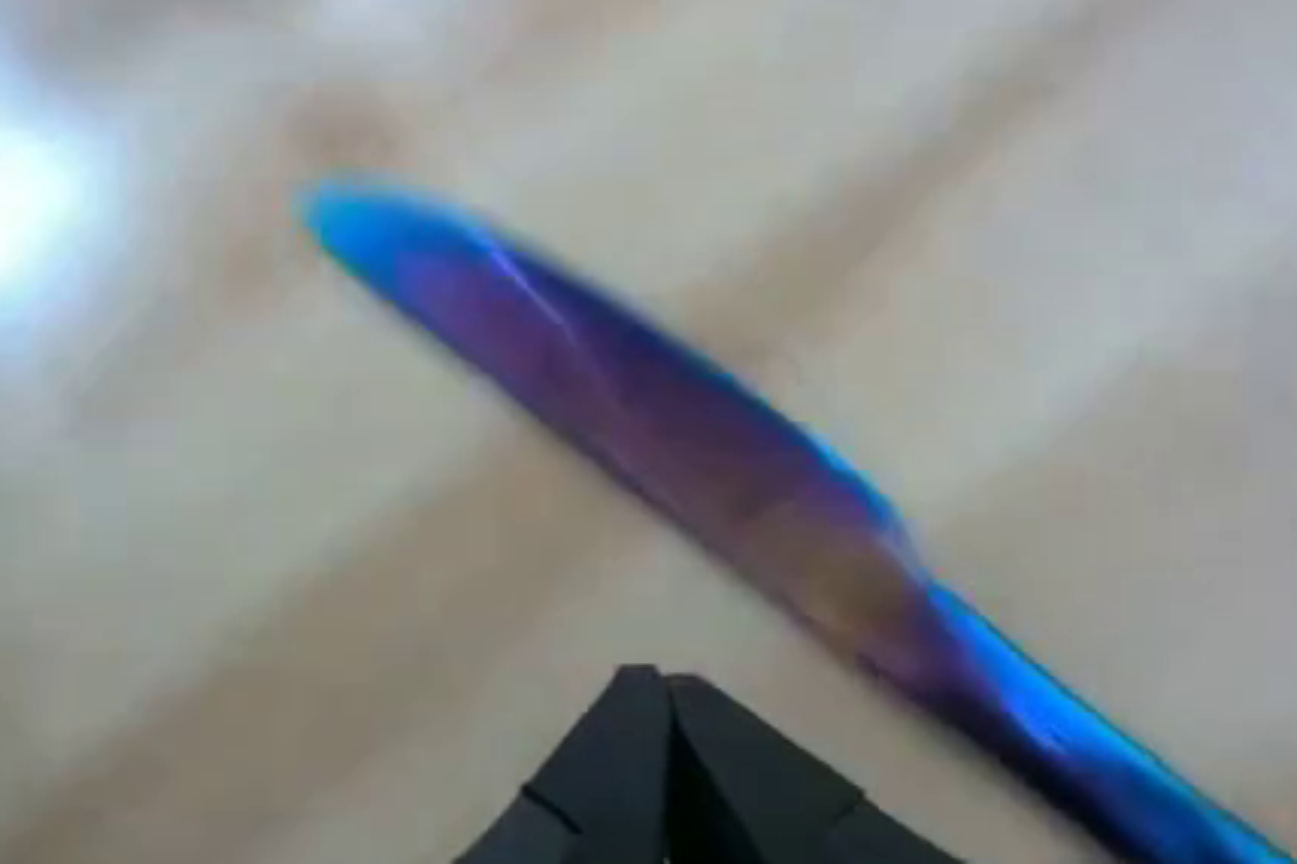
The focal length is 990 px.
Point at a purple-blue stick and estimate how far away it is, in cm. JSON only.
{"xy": [746, 507], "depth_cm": 14.3}
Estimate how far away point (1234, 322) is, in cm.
13.2
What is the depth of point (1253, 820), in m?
0.122
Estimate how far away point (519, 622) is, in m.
0.147
